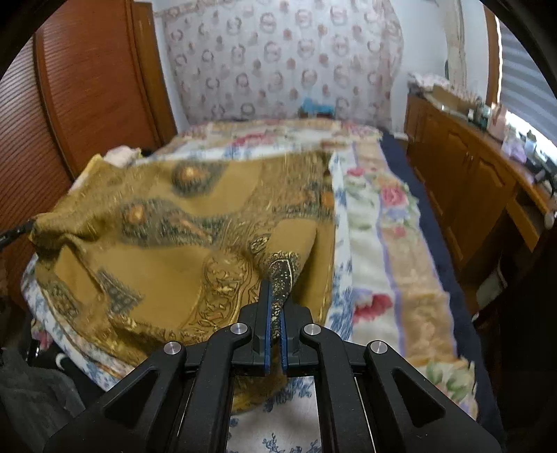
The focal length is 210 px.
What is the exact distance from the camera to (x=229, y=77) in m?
1.680

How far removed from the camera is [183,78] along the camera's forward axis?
5.574ft

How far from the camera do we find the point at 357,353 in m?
0.067

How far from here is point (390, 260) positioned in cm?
50.0

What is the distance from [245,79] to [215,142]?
1034 millimetres

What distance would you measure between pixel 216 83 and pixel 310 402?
2.352 meters

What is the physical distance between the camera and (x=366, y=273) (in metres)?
0.480

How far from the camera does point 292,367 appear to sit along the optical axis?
6.4 cm

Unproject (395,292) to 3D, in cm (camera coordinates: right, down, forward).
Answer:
(28.6, 14.4, 42.5)

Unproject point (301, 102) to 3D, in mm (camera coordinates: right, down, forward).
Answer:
(273, -1220, 1773)

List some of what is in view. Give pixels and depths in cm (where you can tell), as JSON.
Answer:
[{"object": "floral bedspread", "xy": [390, 223], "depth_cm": 59.5}, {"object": "wooden slatted wall", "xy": [87, 105]}, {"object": "cloth", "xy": [167, 223]}, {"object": "wooden sideboard", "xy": [480, 174]}]

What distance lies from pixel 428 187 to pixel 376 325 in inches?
57.25

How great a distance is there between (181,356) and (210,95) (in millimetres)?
2365

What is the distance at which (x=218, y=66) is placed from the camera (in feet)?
5.239

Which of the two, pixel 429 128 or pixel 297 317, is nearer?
pixel 297 317

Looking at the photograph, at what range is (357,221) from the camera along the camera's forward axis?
609mm

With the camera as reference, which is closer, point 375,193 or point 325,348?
point 325,348

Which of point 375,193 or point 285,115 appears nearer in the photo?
point 375,193
